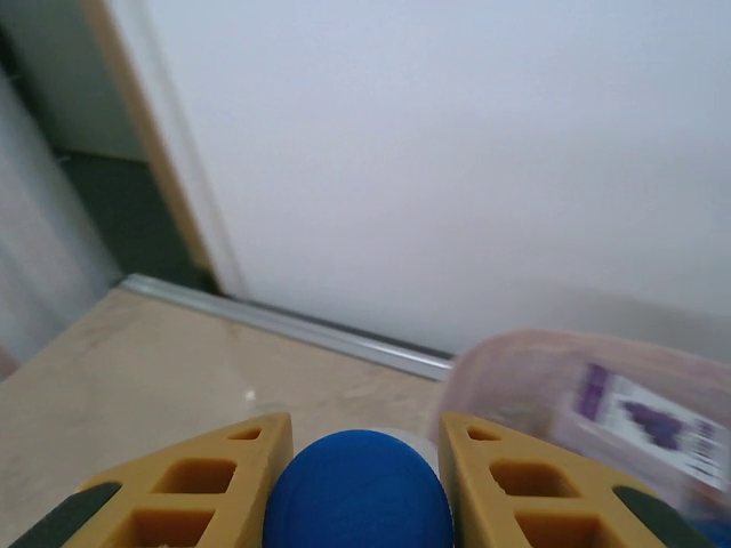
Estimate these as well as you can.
Q: How much distance separates the camera from pixel column 578, row 422? Tell me briefly.
A: Along the camera's viewing axis, pixel column 578, row 422 is 31.9cm out.
Q: How much distance separates the camera from pixel column 190, row 30? Tell me briefly.
A: Along the camera's viewing axis, pixel column 190, row 30 is 59.5cm out.
Q: How much distance separates the camera from pixel column 280, row 520? Tell me briefly.
A: Along the camera's viewing axis, pixel column 280, row 520 is 6.8cm out.
Q: How much distance separates the camera from pixel column 408, row 492? Tell me briefly.
A: Along the camera's viewing axis, pixel column 408, row 492 is 7.0cm out.
Q: How much distance separates the camera from pixel column 26, row 224? Tell me briefly.
A: Along the camera's viewing axis, pixel column 26, row 224 is 81.6cm out.
